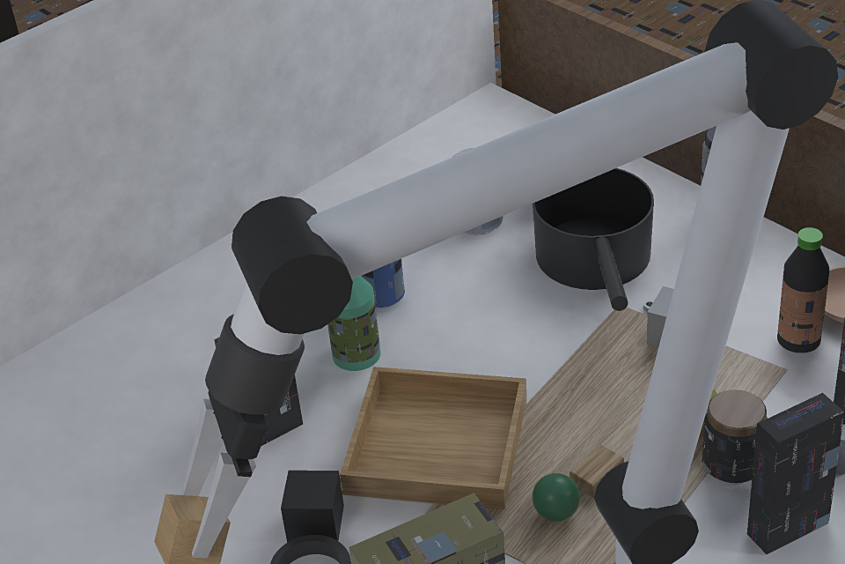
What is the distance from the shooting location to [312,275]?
48.39 inches

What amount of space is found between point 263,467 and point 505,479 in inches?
12.39

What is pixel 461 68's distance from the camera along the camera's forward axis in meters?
2.53

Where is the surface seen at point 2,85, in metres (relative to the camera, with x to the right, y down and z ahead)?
(-0.527, -0.245, 1.934)

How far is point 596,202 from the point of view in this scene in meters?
2.27

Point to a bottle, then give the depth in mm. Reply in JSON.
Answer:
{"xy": [804, 294], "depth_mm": 1970}

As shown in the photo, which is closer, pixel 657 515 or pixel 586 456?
pixel 657 515

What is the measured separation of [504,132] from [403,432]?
2.267 ft

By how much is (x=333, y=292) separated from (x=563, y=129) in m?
0.23

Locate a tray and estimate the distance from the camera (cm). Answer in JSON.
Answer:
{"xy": [435, 437], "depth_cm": 195.4}

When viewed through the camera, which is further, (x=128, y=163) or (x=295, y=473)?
(x=128, y=163)

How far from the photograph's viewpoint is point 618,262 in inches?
84.11

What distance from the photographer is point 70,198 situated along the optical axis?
208.7 cm

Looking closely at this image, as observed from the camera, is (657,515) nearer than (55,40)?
Yes

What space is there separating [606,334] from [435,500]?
0.37 m

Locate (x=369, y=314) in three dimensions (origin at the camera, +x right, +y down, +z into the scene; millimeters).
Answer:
(-70, 42, 2022)

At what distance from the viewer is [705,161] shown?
218.3 centimetres

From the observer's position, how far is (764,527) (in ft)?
5.76

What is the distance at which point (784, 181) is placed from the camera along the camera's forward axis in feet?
7.41
